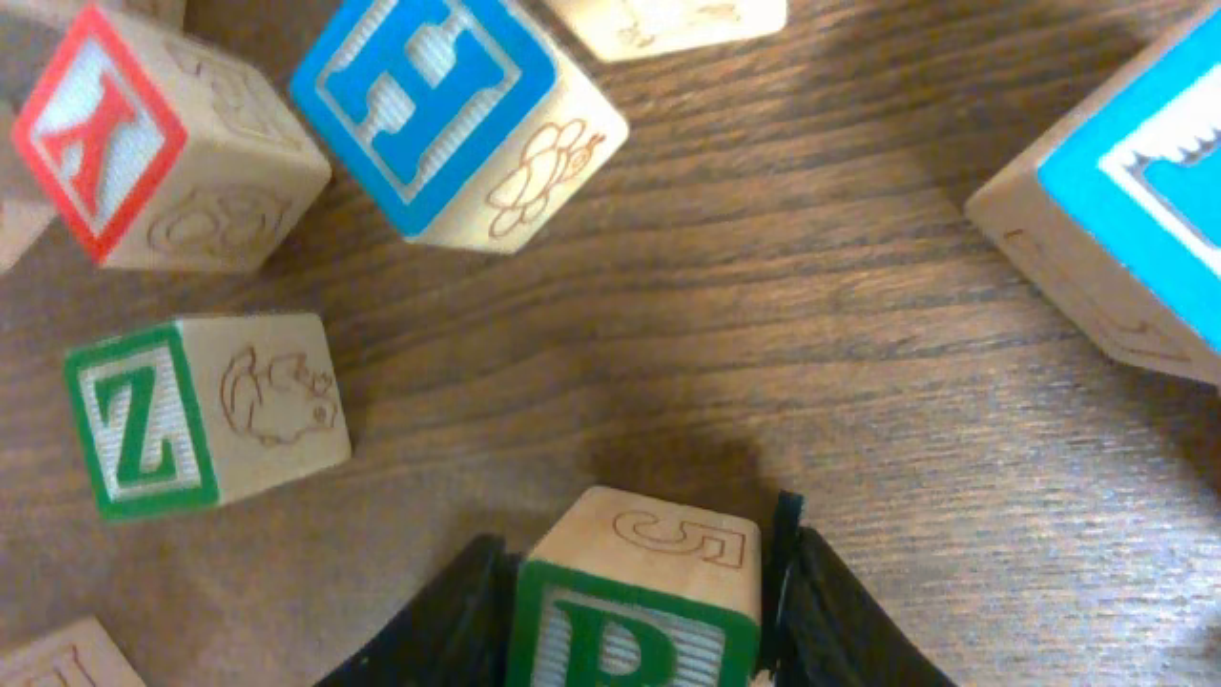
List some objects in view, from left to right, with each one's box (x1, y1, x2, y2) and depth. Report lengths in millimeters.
blue wooden letter block: [290, 0, 557, 239]; 81 mm
blue wooden letter block: [967, 2, 1221, 384]; 59 mm

